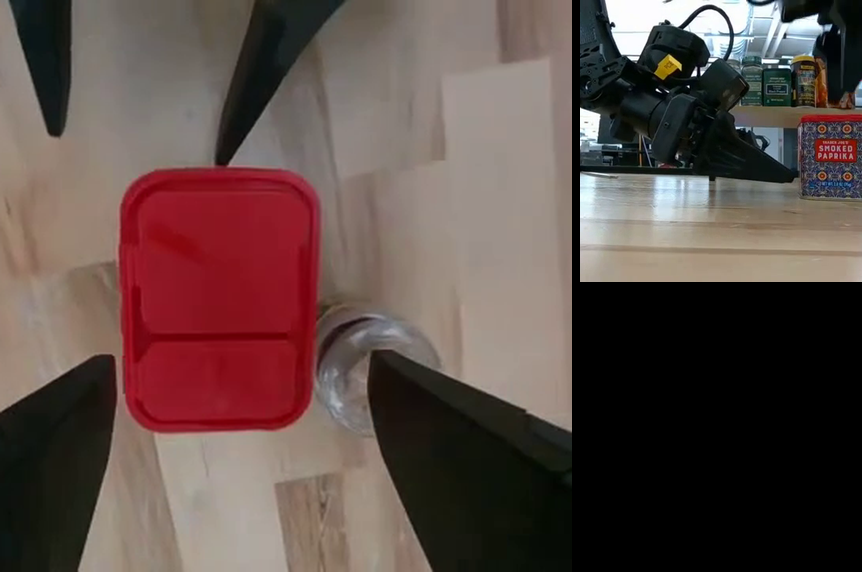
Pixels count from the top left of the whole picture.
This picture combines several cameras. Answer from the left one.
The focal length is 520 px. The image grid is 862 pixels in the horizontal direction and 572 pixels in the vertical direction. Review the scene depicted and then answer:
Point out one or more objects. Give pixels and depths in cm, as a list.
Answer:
- red plastic lid [218, 298]: 12.3 cm

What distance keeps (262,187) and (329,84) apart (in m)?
0.099

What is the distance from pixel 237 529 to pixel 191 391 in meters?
0.130

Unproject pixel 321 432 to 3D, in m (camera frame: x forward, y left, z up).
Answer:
(0.227, -0.014, -0.063)

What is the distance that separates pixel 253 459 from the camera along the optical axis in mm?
222

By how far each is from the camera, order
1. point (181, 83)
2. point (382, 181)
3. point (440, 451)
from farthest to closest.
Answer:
point (382, 181)
point (181, 83)
point (440, 451)

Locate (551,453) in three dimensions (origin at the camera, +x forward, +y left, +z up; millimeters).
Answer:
(71, -33, -21)

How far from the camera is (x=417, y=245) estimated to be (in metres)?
0.220

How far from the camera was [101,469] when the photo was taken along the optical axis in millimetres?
89

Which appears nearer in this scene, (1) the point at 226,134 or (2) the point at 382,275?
(1) the point at 226,134

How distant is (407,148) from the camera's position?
0.212m

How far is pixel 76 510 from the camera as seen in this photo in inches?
3.04

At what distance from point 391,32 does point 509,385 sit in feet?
0.505

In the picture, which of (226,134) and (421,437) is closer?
(421,437)

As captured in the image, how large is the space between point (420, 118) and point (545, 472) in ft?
0.557

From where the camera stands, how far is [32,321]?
192mm

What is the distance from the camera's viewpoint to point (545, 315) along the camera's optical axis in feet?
0.782

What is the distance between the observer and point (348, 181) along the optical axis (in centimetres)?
20.9
